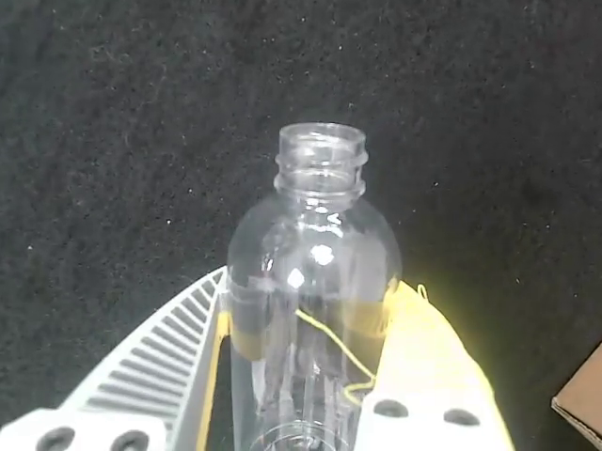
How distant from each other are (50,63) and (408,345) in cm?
13.9

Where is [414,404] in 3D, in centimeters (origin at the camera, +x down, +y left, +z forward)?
(3.5, -2.3, 8.2)

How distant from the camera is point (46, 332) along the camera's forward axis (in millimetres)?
147

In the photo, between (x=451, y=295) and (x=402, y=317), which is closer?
(x=402, y=317)

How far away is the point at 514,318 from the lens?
162mm

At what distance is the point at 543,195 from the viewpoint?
0.159m

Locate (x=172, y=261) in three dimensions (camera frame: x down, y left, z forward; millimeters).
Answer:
(15, 41, 149)

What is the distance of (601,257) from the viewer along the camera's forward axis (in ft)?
0.535

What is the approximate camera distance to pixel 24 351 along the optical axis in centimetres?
14.7

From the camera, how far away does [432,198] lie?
0.510ft

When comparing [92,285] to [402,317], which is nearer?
[402,317]

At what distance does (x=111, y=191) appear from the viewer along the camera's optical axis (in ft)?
0.477

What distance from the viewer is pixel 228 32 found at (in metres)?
0.144

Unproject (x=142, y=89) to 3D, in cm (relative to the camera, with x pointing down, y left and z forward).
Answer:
(-4.3, 4.9, 14.3)

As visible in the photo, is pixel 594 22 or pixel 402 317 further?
pixel 594 22

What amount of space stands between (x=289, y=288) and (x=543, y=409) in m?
0.125

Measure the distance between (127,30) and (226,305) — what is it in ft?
0.314

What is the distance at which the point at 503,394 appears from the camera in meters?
0.164

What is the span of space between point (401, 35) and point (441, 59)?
17 millimetres

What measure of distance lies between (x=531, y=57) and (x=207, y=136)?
11.9 cm
